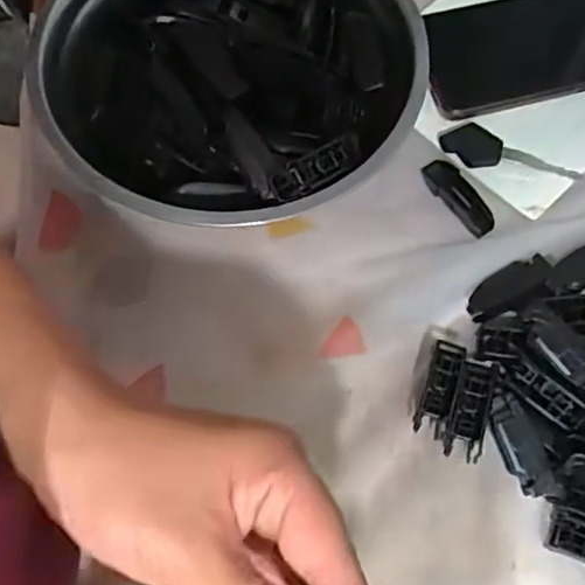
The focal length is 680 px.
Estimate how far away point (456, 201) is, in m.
0.38
